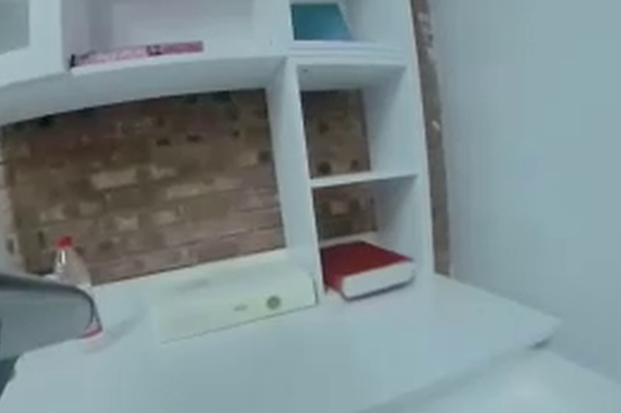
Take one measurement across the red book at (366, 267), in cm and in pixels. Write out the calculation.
Real span ≈ 18.8 cm
Endpoints: (323, 276), (407, 259)
Span in the image = sqrt((407 - 323)^2 + (276 - 259)^2) = 86 px
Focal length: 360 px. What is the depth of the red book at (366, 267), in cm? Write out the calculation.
Distance = focal length * real span / span in the image = 360 * 18.8 / 86 = 78.7 cm
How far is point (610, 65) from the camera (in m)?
0.582
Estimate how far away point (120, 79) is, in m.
0.613
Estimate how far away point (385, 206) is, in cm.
96.4
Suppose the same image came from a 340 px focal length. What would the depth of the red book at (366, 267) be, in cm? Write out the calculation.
Distance = focal length * real span / span in the image = 340 * 18.8 / 86 = 74.3 cm
